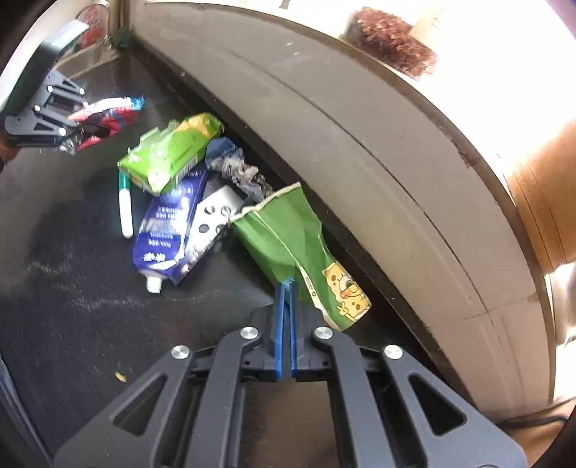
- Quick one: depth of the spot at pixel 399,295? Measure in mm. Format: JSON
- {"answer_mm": 189}
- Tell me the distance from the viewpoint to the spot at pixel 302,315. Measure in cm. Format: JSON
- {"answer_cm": 9.3}
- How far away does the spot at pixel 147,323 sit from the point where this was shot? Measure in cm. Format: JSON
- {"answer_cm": 14.6}
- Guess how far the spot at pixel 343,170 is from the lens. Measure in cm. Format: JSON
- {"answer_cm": 17.7}
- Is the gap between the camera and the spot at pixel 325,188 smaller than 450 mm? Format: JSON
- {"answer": true}
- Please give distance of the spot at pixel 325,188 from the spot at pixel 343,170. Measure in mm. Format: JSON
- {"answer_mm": 31}
